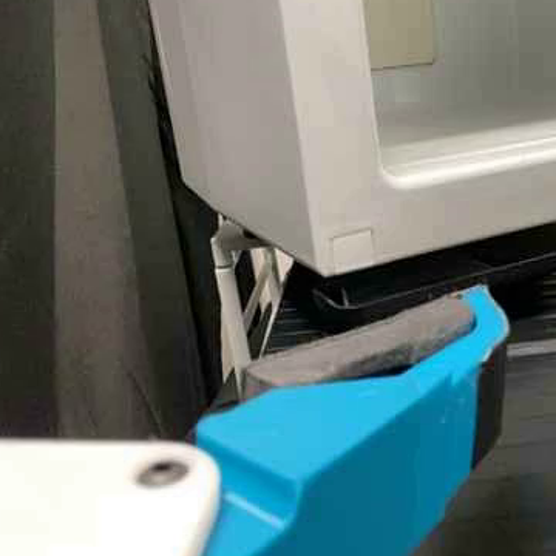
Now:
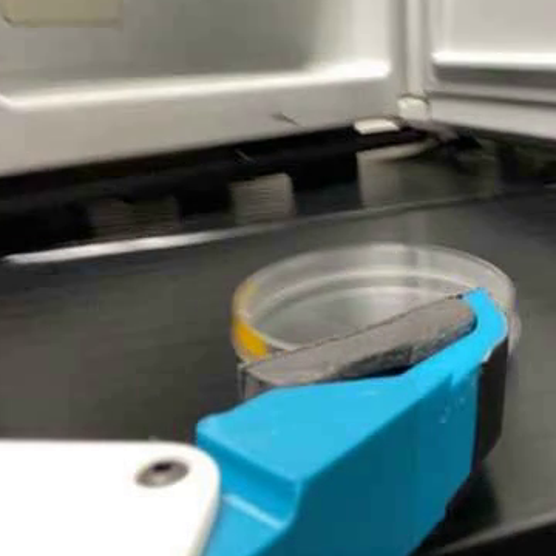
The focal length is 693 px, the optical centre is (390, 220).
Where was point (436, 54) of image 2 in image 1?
out of view
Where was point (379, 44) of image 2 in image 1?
out of view
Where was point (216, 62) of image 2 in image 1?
[535, 95]
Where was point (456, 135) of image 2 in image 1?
out of view
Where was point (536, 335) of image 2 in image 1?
out of view
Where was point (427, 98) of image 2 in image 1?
out of view
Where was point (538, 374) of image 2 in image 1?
out of view
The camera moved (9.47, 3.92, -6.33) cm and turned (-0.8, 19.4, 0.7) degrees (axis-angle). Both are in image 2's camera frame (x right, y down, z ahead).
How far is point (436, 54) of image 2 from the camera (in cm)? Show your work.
In image 1: out of view, so can't triangulate
Estimated depth: about 51.8 cm
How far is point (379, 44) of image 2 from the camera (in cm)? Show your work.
In image 1: out of view, so can't triangulate
Estimated depth: about 55.6 cm
